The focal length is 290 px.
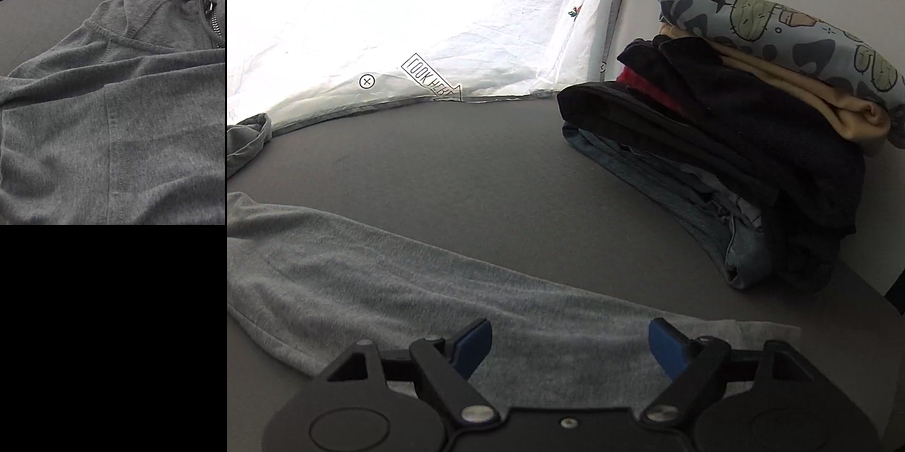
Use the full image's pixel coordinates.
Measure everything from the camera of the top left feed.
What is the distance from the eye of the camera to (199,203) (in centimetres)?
14.1

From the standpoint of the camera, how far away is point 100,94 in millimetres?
194

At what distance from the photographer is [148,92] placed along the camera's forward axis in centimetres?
18.9

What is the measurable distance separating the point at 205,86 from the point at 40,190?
12.5 cm

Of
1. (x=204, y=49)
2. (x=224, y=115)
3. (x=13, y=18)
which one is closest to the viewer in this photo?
(x=224, y=115)

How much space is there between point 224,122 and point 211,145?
18 mm

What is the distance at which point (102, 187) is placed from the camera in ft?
0.50

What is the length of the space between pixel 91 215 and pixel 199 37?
164 mm

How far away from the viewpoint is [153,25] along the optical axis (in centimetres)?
23.1

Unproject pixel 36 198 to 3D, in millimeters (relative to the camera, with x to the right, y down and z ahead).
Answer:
(-46, 50, 164)

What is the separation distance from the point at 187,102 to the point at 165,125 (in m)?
0.02

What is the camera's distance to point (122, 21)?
0.793 ft

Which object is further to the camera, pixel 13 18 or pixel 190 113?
pixel 13 18

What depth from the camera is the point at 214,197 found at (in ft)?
0.46

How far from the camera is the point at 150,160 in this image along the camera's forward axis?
0.533ft

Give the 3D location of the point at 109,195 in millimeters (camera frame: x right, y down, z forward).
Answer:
(-1, 44, 148)

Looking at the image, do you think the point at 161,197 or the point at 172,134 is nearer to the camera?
the point at 161,197

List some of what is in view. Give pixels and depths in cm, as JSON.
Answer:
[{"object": "grey hoodie", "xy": [194, 135], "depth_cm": 16.6}]
